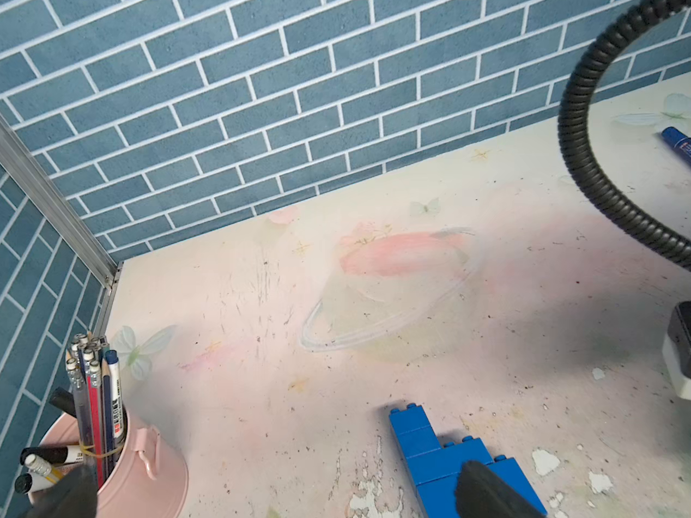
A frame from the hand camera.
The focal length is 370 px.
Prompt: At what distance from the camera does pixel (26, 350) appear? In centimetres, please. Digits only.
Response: 43.1

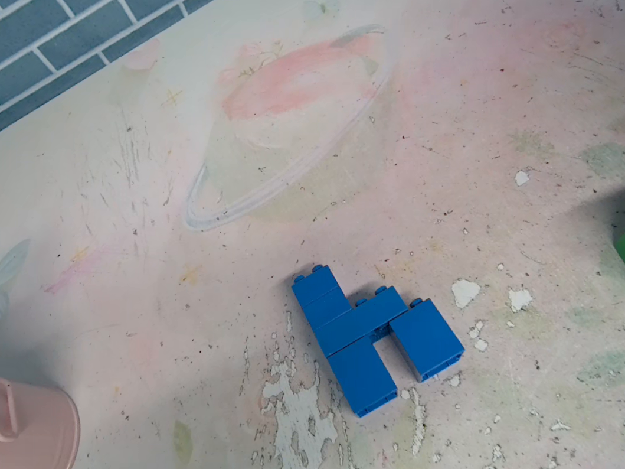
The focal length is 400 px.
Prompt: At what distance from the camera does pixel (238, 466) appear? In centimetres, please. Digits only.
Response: 27.7

